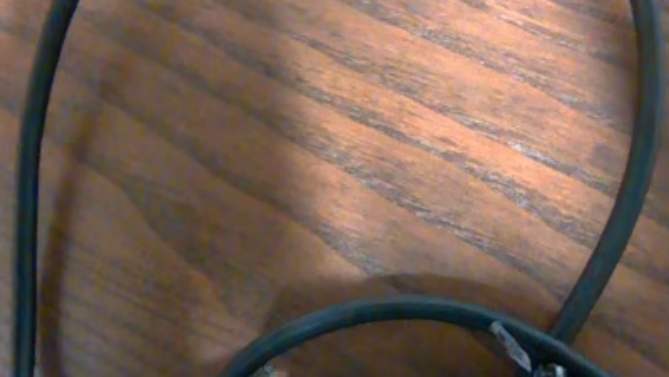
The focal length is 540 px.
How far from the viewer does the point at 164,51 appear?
0.138 m

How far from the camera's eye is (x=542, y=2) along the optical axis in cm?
11.5

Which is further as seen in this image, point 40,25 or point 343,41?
point 40,25

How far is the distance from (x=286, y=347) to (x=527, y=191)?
0.058m

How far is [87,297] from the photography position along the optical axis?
127 millimetres

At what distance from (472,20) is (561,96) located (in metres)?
0.026

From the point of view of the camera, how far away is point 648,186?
9.8 centimetres

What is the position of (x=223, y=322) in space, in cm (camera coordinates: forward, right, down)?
(11.6, -2.3, 2.8)

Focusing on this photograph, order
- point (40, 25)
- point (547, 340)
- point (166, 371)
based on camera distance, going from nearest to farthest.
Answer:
1. point (547, 340)
2. point (166, 371)
3. point (40, 25)

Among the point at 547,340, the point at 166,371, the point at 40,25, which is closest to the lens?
the point at 547,340

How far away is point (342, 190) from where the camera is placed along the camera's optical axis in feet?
0.381

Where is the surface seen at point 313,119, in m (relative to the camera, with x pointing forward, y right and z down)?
(0.122, -0.004, -0.015)

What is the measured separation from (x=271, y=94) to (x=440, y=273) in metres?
0.056

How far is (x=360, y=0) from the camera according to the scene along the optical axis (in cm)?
12.7

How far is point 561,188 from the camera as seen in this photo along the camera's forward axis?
4.08 inches

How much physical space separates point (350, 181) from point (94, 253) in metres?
0.061

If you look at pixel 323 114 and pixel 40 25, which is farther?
pixel 40 25

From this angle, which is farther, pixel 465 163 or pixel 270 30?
pixel 270 30

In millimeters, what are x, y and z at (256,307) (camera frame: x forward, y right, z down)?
(115, -16, 25)

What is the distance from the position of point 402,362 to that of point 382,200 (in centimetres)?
3.3

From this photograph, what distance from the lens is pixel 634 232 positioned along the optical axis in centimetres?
9.8

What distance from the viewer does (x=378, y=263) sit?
110 millimetres

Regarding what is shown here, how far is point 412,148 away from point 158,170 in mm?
59
